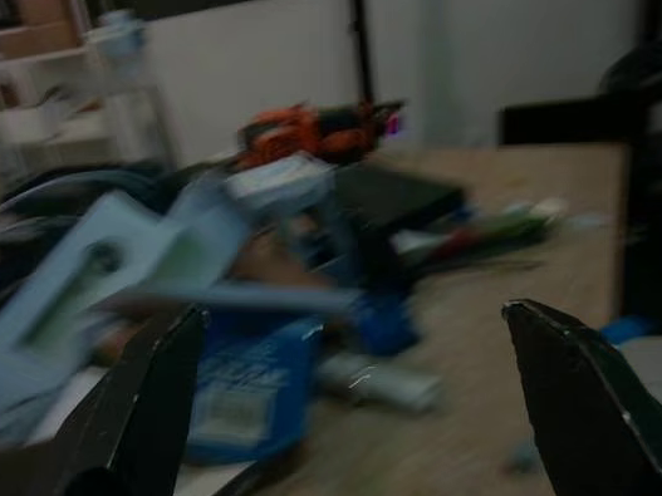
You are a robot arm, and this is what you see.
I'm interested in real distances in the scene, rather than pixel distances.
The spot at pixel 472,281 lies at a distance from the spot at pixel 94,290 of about 0.280 metres.
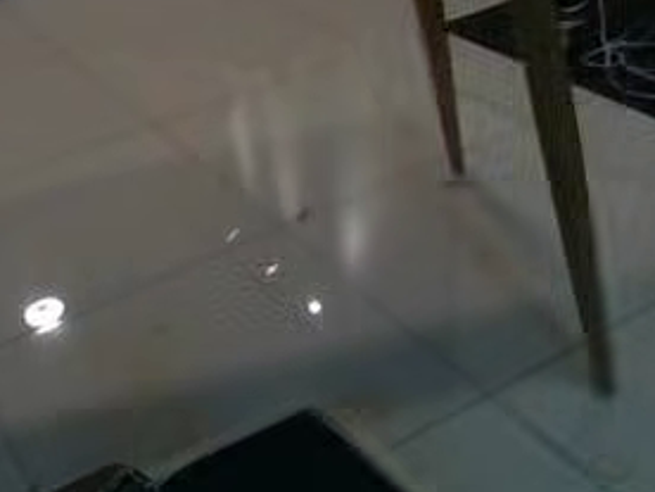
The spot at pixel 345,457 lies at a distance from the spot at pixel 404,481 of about 0.082 metres.
